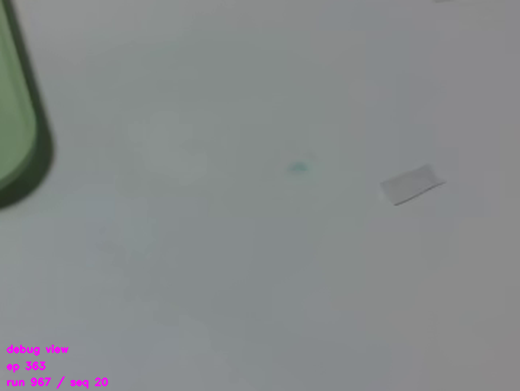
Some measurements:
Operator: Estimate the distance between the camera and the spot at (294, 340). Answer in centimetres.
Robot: Roughly 37.3 centimeters.
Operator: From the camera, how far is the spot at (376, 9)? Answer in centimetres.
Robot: Roughly 47.1 centimeters.
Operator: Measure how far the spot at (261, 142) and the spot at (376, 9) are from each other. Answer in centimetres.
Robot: Roughly 10.6 centimeters.
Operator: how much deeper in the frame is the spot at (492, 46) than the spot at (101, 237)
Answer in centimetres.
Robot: Roughly 8.2 centimeters.
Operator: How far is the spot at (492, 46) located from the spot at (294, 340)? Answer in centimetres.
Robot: Roughly 19.6 centimeters.
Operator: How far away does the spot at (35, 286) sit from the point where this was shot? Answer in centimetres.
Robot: Roughly 37.0 centimeters.
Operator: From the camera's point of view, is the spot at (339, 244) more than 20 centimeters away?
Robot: Yes.
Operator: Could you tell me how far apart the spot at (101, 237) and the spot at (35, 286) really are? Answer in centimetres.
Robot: Roughly 3.6 centimeters.
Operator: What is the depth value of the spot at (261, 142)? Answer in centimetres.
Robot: Roughly 42.1 centimeters.
